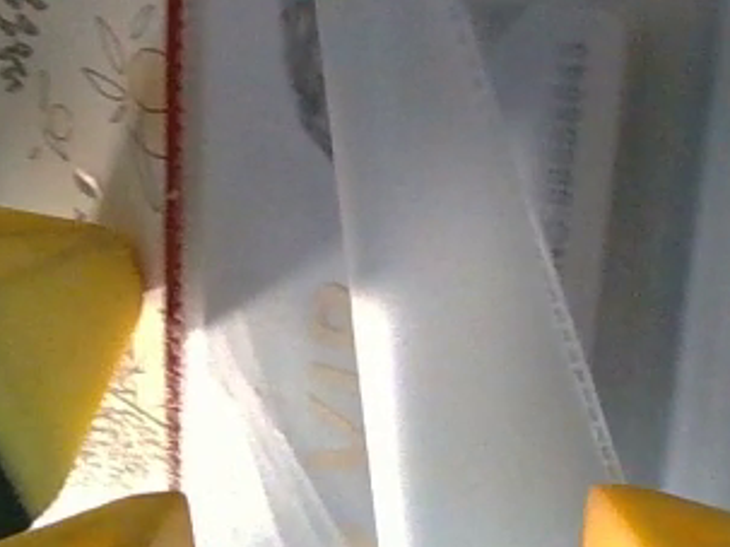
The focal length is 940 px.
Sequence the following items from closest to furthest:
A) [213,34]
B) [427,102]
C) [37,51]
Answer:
[427,102], [213,34], [37,51]

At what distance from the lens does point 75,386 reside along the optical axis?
13.7 cm

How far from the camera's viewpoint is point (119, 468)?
0.561ft

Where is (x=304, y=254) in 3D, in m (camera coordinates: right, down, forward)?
(-0.008, -0.003, 0.121)

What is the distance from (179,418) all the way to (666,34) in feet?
0.297

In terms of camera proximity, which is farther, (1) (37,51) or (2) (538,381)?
(1) (37,51)

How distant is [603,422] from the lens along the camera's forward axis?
102mm

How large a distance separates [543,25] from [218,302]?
59 millimetres

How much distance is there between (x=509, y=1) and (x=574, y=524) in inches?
2.28

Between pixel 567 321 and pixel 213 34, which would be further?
pixel 213 34

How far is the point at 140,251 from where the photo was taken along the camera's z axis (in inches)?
6.11

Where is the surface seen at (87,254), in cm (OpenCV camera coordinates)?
(-4.1, -0.3, 14.2)

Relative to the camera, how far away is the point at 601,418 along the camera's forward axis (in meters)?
0.102

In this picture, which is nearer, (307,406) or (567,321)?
(567,321)

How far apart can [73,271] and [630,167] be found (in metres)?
0.080

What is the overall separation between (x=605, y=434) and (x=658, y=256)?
0.020 metres

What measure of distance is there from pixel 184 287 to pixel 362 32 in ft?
0.174

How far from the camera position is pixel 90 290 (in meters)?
0.141

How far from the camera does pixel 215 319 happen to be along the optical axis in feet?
0.435

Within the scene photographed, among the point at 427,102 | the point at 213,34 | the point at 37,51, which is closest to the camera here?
the point at 427,102

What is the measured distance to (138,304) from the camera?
0.153 m

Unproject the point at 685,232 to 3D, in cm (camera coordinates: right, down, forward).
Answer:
(3.4, -0.4, 9.9)

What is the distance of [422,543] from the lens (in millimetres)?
111
